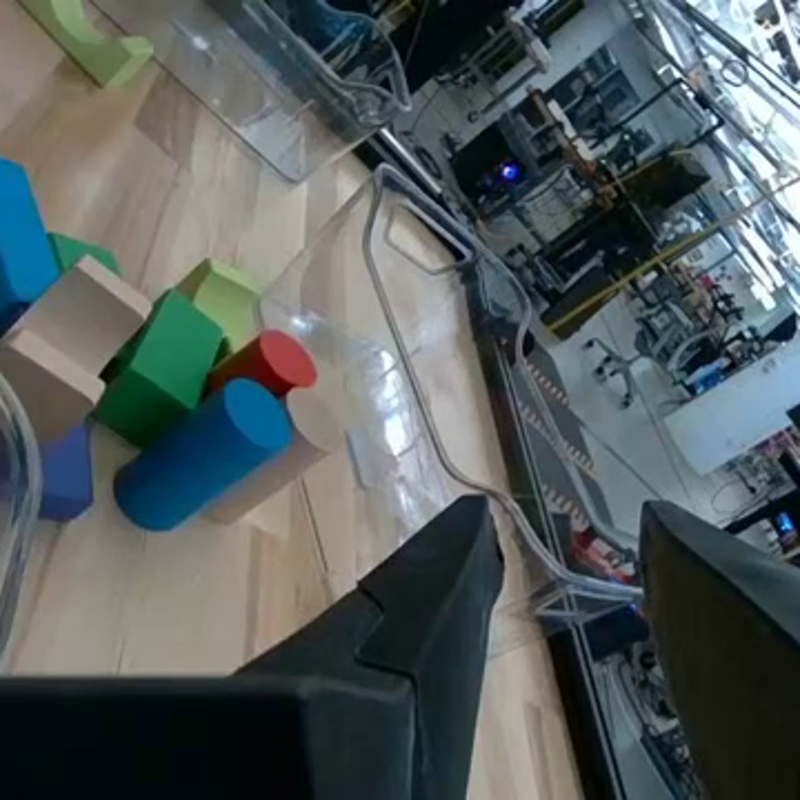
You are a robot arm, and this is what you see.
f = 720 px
Seen from the reverse side of a transparent slide of this photo, which side of the pale unpainted wooden block at pixel [87, 314] is the red cylinder at pixel [272, 358] on: left or right?
=> left
For a person standing where the camera is and facing the same way, which hand, right or left, is farther from the red cylinder at pixel [272, 358]?
=> right
If the camera pans left, does the pale unpainted wooden block at pixel [87, 314] leave the frame later or earlier than whatever is at the centre right now?
=> later
